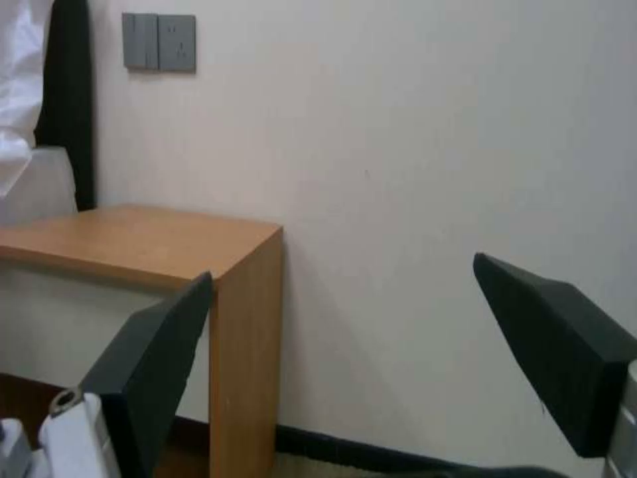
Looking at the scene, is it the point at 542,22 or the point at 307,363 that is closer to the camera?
the point at 542,22

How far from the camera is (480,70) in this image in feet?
2.079

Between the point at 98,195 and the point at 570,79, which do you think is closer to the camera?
the point at 570,79

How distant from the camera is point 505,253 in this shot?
678 mm

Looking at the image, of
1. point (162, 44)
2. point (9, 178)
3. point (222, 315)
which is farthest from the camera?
point (162, 44)

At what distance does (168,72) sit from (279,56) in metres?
0.262

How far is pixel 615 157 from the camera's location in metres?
0.619

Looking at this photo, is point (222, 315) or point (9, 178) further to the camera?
point (9, 178)

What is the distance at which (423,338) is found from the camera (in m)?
0.738

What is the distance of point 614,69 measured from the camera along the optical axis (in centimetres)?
59.8

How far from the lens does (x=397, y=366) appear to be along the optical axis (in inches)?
29.93

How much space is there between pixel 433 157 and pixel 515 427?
0.508 meters

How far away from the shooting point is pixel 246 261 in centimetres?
51.2

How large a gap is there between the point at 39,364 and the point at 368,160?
0.632 metres

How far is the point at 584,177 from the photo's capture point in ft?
2.078

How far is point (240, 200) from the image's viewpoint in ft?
2.465

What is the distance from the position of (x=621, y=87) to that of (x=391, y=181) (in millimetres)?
437

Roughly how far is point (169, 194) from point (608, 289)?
978mm

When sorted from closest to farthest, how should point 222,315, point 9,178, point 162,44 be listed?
point 222,315 < point 9,178 < point 162,44

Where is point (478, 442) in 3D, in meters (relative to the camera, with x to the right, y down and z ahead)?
(0.375, 0.361, 0.761)

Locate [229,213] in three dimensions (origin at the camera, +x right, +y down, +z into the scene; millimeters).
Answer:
(-214, -47, 760)

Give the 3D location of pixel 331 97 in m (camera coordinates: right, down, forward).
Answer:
(0.024, -0.227, 0.686)

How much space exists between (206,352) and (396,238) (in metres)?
0.439
